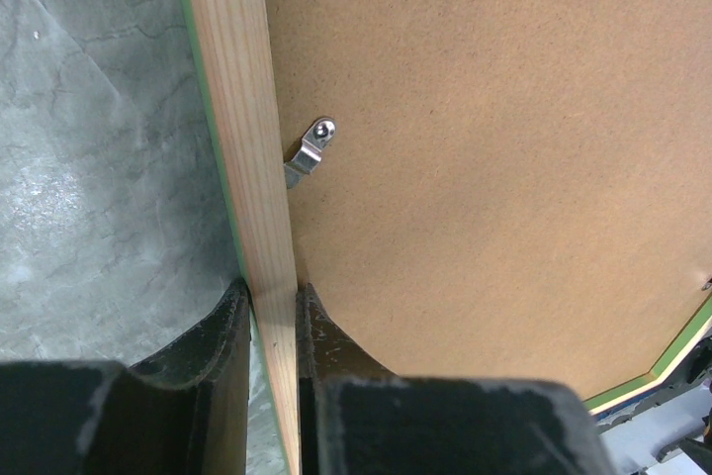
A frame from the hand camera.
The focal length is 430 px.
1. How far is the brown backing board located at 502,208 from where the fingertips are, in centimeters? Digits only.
9.0
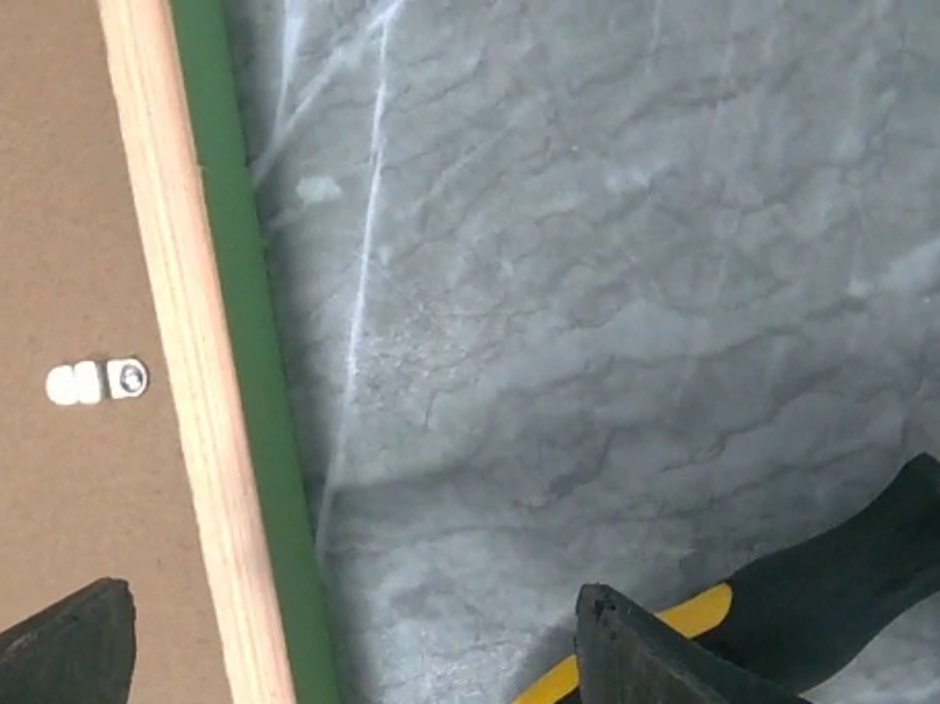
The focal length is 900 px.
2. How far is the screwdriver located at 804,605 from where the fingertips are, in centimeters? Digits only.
7.3
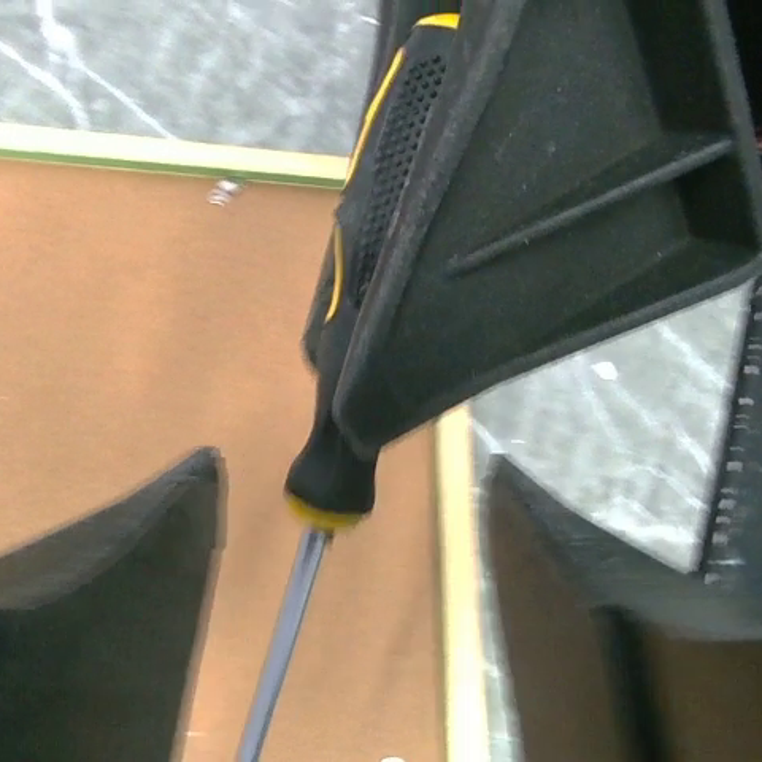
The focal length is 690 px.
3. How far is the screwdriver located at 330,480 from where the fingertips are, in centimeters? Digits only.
1.4
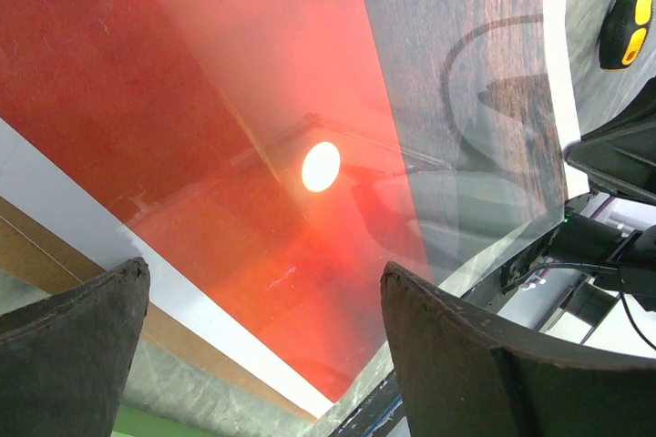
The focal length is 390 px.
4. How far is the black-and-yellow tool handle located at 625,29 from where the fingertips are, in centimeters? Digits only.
37.2
